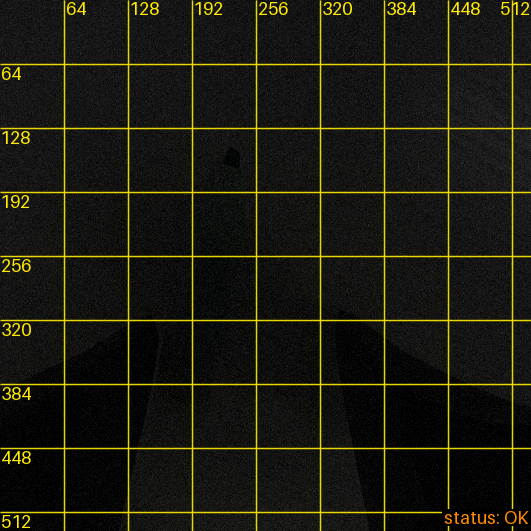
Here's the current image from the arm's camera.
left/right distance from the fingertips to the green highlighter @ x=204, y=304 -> Left: 14 millimeters
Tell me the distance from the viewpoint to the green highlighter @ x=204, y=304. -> 150 millimeters
